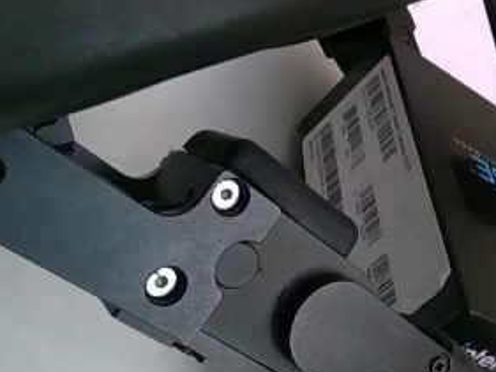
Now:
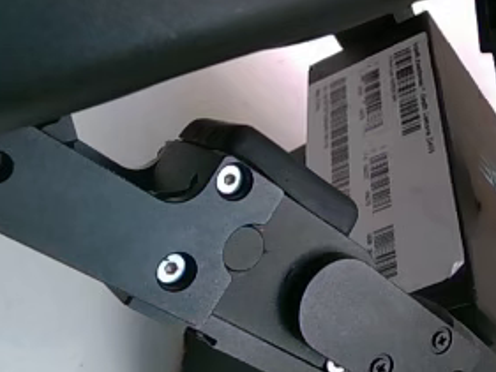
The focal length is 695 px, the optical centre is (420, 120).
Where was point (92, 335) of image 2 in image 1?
[156, 363]
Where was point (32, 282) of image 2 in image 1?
[85, 315]
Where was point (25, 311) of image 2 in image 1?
[79, 348]
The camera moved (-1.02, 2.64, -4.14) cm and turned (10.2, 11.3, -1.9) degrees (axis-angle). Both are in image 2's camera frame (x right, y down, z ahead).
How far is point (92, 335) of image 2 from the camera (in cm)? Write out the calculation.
Same point in image 1: (156, 363)
Lens distortion: small
With the camera's turn undone = (156, 363) rotated by (-10.2, -11.3, 1.9) degrees = (-62, 537)
Disparity in y = 537 - 335 = 202 px
Pixels from centre = 537 - 120 = 417 px
Depth = (focal length × move down - pixels from centre × move ahead) / disparity = (695 × 2.64 - 417 × (-4.14)) / 202 = (1834.8 - (-1726.38)) / 202 = 3561.18 / 202 = 17.6 cm
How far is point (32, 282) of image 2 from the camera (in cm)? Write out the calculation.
Same point in image 1: (85, 315)
Lens distortion: small
With the camera's turn undone = (85, 315) rotated by (-10.2, -11.3, 1.9) degrees = (-150, 479)
Disparity in y = 479 - 282 = 197 px
Pixels from centre = 479 - 120 = 359 px
Depth = (focal length × move down - pixels from centre × move ahead) / disparity = (695 × 2.64 - 359 × (-4.14)) / 197 = (1834.8 - (-1486.26)) / 197 = 3321.06 / 197 = 16.9 cm
